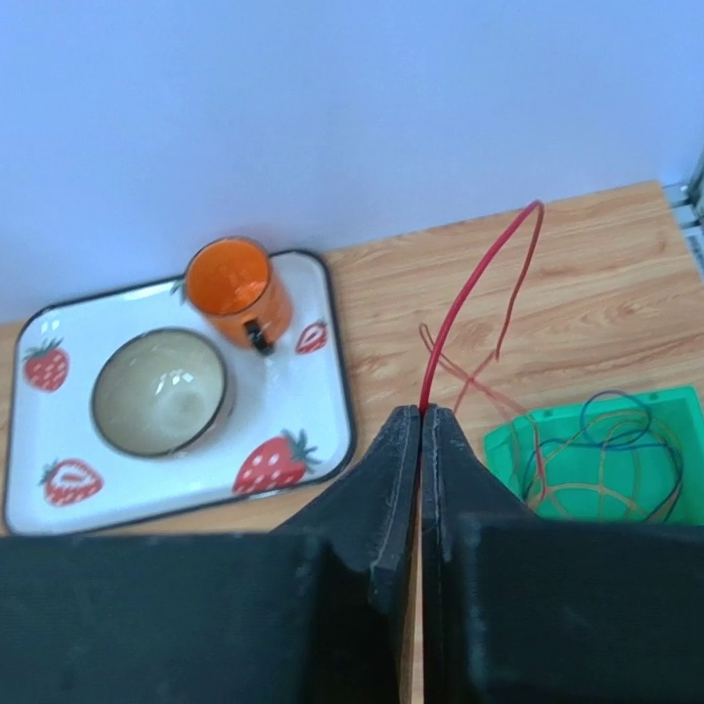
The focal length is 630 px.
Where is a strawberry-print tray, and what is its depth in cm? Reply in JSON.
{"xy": [80, 487], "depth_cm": 62.2}
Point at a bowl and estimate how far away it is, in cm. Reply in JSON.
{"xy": [163, 394], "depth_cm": 62.8}
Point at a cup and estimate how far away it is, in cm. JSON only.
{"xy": [233, 286], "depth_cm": 63.8}
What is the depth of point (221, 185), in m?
0.591
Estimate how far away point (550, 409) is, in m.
0.555
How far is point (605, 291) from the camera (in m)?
0.657
